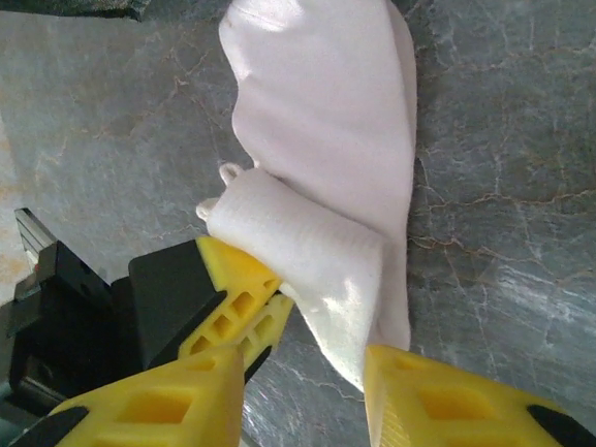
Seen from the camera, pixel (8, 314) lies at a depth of 13.9 centimeters.
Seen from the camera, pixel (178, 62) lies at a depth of 22.0 centimeters.
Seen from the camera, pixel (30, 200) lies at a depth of 56.8 centimeters.
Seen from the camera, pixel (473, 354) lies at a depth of 14.8 centimeters.
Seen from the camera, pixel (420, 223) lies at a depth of 14.6 centimeters.
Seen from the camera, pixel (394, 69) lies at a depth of 12.5 centimeters.
